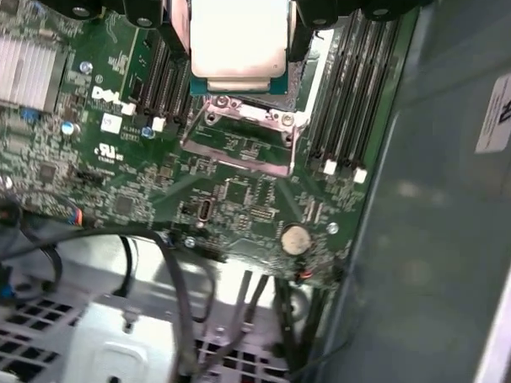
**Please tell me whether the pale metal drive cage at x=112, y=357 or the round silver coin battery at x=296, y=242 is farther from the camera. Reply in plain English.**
From the camera's viewpoint, the farther of the pale metal drive cage at x=112, y=357 and the round silver coin battery at x=296, y=242 is the round silver coin battery.

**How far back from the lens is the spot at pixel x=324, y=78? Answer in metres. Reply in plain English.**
From the viewpoint of this photo, the spot at pixel x=324, y=78 is 0.228 meters away.

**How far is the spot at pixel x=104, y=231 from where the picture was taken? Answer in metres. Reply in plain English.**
The z-distance from the camera to the spot at pixel x=104, y=231 is 0.229 meters.

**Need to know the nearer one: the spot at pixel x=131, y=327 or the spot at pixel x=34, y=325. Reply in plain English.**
Between the spot at pixel x=131, y=327 and the spot at pixel x=34, y=325, the one more in the foreground is the spot at pixel x=131, y=327.

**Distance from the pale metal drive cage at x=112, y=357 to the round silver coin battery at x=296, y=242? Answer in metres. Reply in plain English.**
Taking depth into account, the round silver coin battery at x=296, y=242 and the pale metal drive cage at x=112, y=357 are 0.128 meters apart.

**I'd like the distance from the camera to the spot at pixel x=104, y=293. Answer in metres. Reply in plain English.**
The spot at pixel x=104, y=293 is at a depth of 0.254 meters.

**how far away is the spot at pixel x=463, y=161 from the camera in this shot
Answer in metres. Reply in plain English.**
The camera sees the spot at pixel x=463, y=161 at a depth of 0.135 meters.

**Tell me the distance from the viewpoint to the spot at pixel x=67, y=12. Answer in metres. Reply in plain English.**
In this image, the depth of the spot at pixel x=67, y=12 is roughly 0.102 meters.

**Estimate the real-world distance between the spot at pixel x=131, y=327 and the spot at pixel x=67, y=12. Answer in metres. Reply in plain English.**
Taking depth into account, the spot at pixel x=131, y=327 and the spot at pixel x=67, y=12 are 0.132 meters apart.

